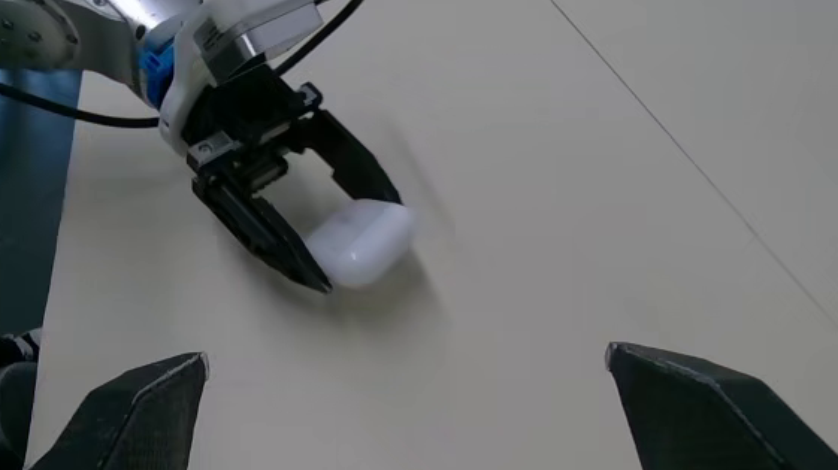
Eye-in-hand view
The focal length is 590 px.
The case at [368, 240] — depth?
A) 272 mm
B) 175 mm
A) 272 mm
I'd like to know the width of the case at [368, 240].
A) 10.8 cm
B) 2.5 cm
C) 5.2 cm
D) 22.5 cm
C) 5.2 cm
